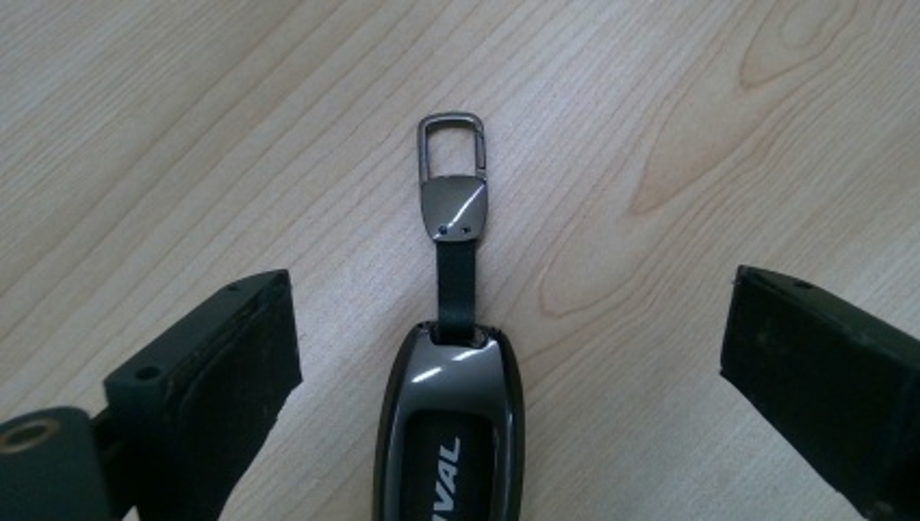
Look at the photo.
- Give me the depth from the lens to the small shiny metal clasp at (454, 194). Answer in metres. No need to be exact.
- roughly 0.14m
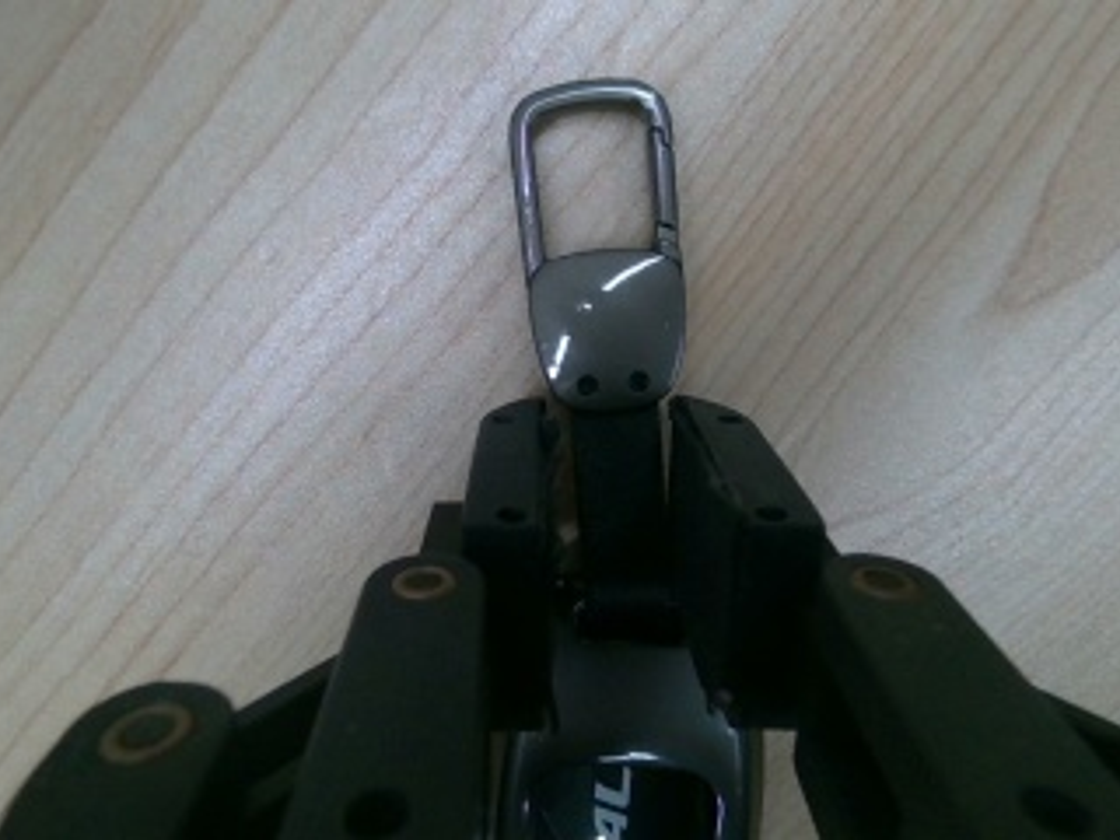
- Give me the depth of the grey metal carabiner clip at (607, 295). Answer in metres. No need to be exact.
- roughly 0.08m
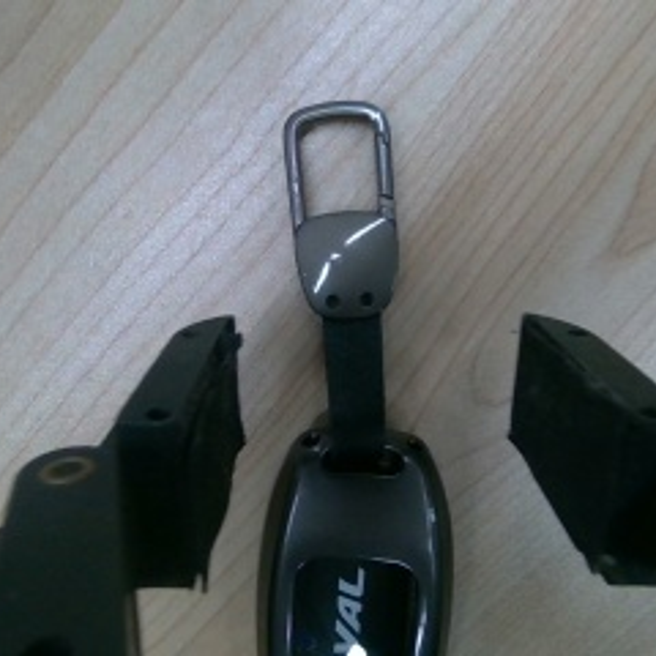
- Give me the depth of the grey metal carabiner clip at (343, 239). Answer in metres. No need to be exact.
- roughly 0.12m
